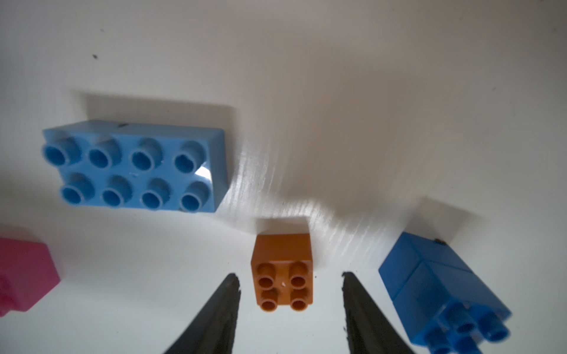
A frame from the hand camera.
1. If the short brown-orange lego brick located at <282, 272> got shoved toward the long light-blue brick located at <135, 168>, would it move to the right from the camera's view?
No
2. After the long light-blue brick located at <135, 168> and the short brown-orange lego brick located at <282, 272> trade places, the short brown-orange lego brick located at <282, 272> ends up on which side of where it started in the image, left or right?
Left
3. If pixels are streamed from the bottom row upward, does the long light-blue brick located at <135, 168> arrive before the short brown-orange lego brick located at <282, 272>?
No
